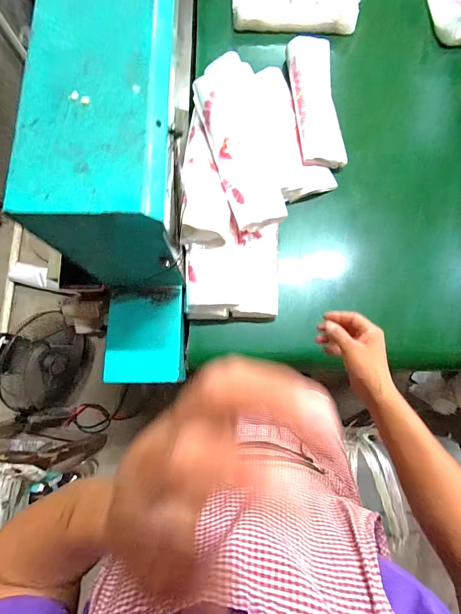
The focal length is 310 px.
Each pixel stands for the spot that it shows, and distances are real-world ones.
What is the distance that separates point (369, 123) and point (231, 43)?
36.4 centimetres

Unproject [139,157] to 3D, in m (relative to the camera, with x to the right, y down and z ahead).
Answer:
(-0.084, -0.139, 0.286)

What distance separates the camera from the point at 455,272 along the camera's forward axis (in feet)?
2.008

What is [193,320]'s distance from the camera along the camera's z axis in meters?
0.589

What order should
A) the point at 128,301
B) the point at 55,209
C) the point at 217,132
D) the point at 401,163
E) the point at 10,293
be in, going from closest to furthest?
the point at 55,209
the point at 128,301
the point at 217,132
the point at 401,163
the point at 10,293

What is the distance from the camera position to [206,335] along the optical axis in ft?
1.969

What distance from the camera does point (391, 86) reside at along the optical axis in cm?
68.9

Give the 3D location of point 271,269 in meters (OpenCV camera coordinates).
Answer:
(0.081, -0.073, 0.602)

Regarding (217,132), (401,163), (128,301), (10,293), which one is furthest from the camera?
(10,293)

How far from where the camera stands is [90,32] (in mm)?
308

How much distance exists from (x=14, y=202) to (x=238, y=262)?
374 mm

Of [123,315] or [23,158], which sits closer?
[23,158]

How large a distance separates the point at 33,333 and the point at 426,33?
4.267ft

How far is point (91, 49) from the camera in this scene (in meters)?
0.305

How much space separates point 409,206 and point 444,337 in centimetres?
27.7

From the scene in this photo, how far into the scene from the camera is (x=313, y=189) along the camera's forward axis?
2.072 feet

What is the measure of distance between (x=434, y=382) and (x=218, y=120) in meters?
1.223

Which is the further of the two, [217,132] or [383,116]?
[383,116]

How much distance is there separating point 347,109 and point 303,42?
17.2 cm

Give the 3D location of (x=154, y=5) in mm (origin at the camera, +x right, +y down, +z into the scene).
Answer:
(-80, -319, 325)

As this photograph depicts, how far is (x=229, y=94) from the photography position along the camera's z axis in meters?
0.588

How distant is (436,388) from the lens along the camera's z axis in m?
1.206

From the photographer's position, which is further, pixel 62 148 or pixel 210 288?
pixel 210 288
